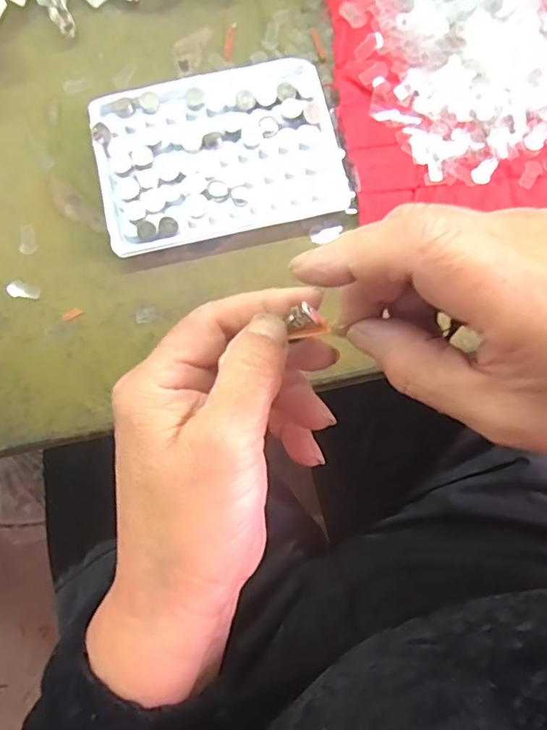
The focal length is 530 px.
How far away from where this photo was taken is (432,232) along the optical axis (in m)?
0.138

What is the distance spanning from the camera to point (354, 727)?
0.517 feet

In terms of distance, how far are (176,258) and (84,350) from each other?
70 millimetres

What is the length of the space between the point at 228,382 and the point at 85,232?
167mm

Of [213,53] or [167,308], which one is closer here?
[167,308]

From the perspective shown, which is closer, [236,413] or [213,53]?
[236,413]

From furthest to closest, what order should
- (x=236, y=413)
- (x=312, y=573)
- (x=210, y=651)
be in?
(x=312, y=573)
(x=210, y=651)
(x=236, y=413)

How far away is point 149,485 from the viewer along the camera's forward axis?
0.579 ft

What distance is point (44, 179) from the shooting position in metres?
0.304

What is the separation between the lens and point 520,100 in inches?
11.83

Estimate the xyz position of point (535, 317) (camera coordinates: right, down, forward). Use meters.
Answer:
(0.066, -0.012, 0.134)

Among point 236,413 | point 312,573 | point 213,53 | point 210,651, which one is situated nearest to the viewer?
point 236,413

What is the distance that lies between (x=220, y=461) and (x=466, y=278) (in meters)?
0.092

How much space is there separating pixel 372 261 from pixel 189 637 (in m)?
0.137

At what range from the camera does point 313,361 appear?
213 mm

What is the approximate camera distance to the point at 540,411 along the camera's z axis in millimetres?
154

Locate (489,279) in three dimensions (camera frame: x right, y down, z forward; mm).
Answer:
(55, -22, 135)

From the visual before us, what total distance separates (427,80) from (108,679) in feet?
1.074

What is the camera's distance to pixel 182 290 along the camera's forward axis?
28.9cm

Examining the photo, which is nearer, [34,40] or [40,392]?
[40,392]

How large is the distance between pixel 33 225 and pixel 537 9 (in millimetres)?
311

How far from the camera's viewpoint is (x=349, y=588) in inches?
13.24

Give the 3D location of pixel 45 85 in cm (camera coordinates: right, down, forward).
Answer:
(-13.5, -16.6, 31.6)
